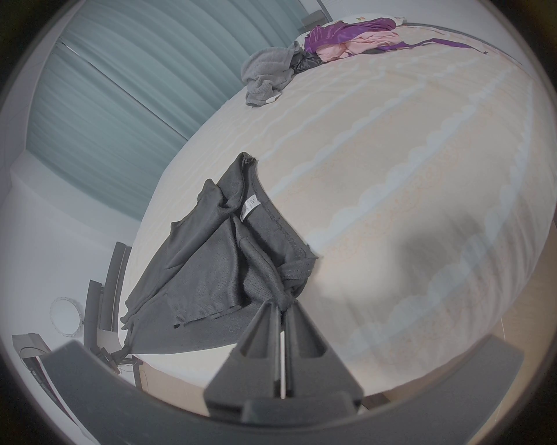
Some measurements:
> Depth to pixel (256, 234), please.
Maybe 140 mm.
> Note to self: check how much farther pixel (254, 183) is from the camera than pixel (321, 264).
The gap is 77 mm.
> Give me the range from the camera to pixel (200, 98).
Maybe 1050 mm.
